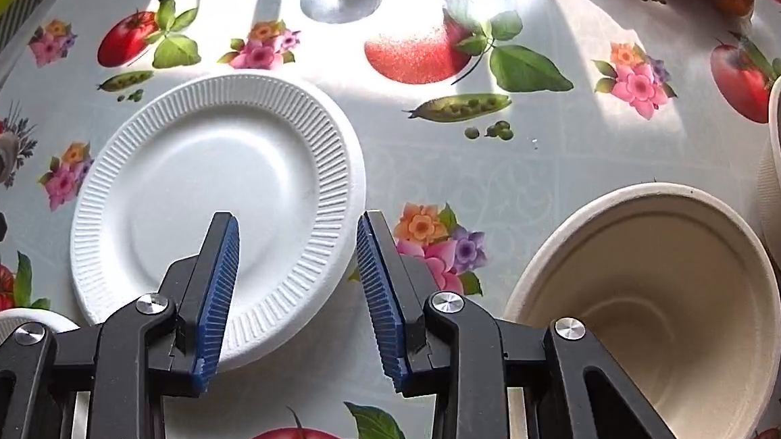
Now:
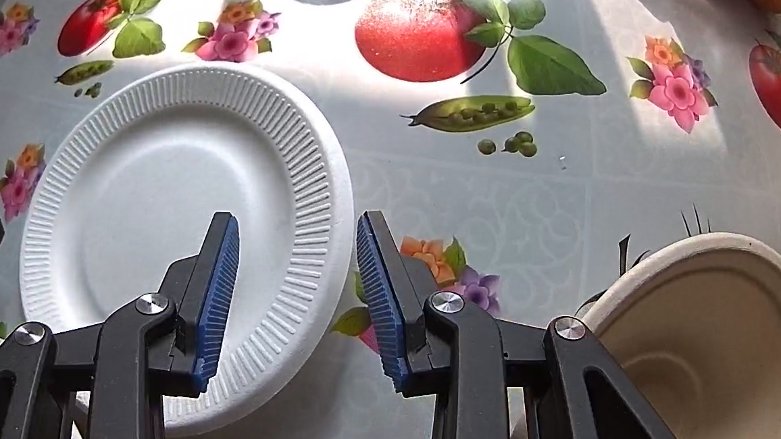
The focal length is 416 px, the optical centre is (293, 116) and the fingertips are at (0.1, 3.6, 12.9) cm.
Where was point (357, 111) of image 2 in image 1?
[367, 107]
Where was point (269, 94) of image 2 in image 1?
[295, 94]
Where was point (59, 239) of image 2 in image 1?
[108, 220]
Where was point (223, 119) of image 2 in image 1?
[256, 116]
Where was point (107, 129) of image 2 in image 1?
[152, 126]
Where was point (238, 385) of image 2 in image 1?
[258, 332]
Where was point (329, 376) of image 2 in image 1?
[346, 319]
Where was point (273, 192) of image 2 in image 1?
[300, 170]
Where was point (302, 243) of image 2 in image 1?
[323, 212]
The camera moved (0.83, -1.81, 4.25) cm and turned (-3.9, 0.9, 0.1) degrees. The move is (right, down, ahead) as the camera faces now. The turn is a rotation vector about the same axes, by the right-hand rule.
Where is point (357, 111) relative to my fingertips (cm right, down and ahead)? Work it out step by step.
Same point in image 1: (367, 107)
Lens distortion: small
Corrected for the turn = (367, 107) rotated by (3.9, -0.9, -0.1) degrees = (361, 79)
Parallax in y = 79 - 111 = -32 px
Pixels from centre = 79 - 116 = -37 px
Depth = (focal length × move down - pixels from centre × move ahead) / parallax = (416 × (-1.81) - (-37) × 4.25) / (-32) = (-752.96 - (-157.25)) / (-32) = -595.71 / (-32) = 18.6 cm
Right of the camera = (x - centre x) × depth / focal length = (357 - 293) × 18.6 / 416 = 2.9 cm
Down from the camera = (y - centre y) × depth / focal length = (111 - 116) × 18.6 / 416 = -0.2 cm
Offset = (right, down, depth) - fingertips = (2.9, -0.2, 18.6) - (0.1, 3.6, 12.9) = (2.8, -3.8, 5.7) cm
If I closed now, would that point be between the fingertips? no
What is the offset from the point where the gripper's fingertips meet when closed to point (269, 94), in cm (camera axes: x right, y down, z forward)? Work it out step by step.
Same point in image 1: (295, 94)
Lens distortion: small
Corrected for the turn = (295, 94) rotated by (3.9, -0.9, -0.1) degrees = (288, 65)
Parallax in y = 65 - 94 = -29 px
Pixels from centre = 65 - 116 = -51 px
Depth = (focal length × move down - pixels from centre × move ahead) / parallax = (416 × (-1.81) - (-51) × 4.25) / (-29) = (-752.96 - (-216.75)) / (-29) = -536.21 / (-29) = 18.5 cm
Right of the camera = (x - centre x) × depth / focal length = (269 - 293) × 18.5 / 416 = -1.1 cm
Down from the camera = (y - centre y) × depth / focal length = (94 - 116) × 18.5 / 416 = -1.0 cm
Offset = (right, down, depth) - fingertips = (-1.1, -1.0, 18.5) - (0.1, 3.6, 12.9) = (-1.2, -4.6, 5.6) cm
If I closed now, would that point be between the fingertips? no
